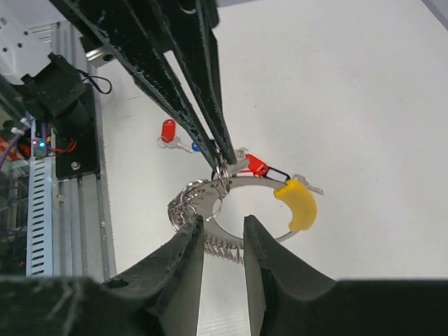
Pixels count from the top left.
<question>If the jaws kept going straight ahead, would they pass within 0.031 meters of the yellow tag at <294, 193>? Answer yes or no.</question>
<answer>no</answer>
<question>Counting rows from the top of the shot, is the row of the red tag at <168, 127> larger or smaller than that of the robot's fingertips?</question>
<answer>smaller</answer>
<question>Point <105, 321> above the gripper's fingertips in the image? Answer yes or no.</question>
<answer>no</answer>
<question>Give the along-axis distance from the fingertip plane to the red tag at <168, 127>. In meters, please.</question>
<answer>roughly 0.349 meters</answer>
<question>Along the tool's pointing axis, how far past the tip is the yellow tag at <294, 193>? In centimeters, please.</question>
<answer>roughly 3.8 centimeters</answer>
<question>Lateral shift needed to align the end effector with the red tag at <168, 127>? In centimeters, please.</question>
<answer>left: 9.9 centimeters</answer>
